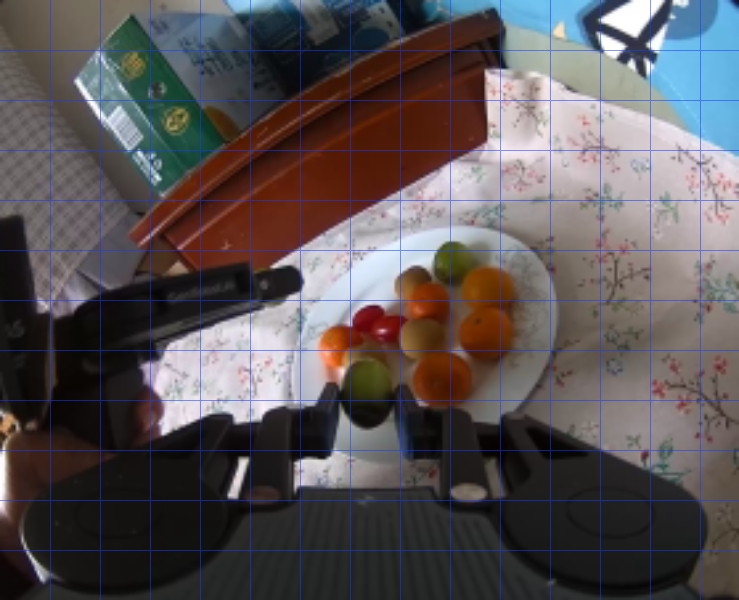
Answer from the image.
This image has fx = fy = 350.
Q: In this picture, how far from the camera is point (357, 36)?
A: about 42.8 cm
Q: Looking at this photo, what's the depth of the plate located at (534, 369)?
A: about 17.8 cm
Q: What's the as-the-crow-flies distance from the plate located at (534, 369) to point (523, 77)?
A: about 27.3 cm
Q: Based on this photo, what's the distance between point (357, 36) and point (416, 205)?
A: about 31.3 cm
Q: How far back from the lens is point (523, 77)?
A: about 26.3 cm
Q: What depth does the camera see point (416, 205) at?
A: about 37.5 cm
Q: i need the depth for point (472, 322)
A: about 20.3 cm
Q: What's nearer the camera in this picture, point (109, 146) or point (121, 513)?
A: point (121, 513)
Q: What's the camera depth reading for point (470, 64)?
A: about 30.0 cm
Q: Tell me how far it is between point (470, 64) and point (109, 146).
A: about 77.7 cm
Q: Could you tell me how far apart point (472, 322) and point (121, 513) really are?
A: about 19.4 cm
